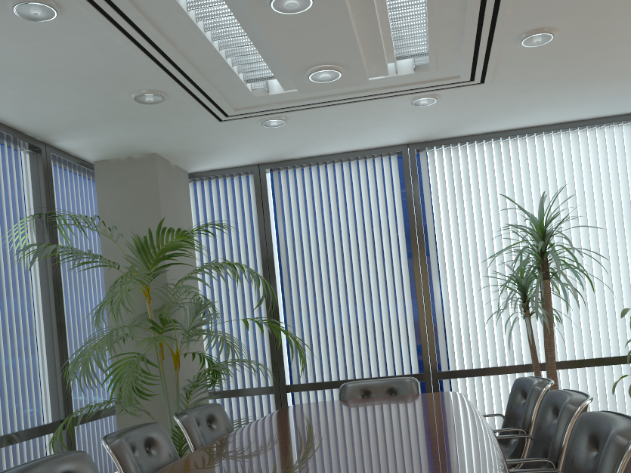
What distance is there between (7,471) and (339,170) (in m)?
4.74

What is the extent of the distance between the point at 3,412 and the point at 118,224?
2015mm

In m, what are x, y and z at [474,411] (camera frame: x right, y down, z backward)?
(0.90, 0.99, -3.67)

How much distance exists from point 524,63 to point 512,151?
185 cm

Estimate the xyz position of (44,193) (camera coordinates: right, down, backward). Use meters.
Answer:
(-2.18, -0.33, -5.55)

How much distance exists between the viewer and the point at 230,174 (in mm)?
6978

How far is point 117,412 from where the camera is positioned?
19.6 feet

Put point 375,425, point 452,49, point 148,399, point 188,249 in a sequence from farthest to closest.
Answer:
1. point 188,249
2. point 148,399
3. point 452,49
4. point 375,425

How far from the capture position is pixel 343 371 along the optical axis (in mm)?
6599

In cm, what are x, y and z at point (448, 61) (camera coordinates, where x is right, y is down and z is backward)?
(91, -119, -470)

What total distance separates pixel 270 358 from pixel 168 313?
1340 millimetres

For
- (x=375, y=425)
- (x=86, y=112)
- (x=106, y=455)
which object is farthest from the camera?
(x=106, y=455)

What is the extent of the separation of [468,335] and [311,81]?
3.26 metres

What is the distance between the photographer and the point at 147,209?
6.17 meters

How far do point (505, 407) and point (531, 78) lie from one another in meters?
3.08

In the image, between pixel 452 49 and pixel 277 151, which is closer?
pixel 452 49

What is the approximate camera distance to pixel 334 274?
6736 millimetres

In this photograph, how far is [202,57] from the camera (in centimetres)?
429

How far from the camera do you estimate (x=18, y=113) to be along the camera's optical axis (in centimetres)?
497

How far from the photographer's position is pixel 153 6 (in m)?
3.64

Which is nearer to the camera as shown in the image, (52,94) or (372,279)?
(52,94)

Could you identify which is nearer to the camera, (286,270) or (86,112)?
(86,112)

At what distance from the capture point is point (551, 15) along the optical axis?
413 cm
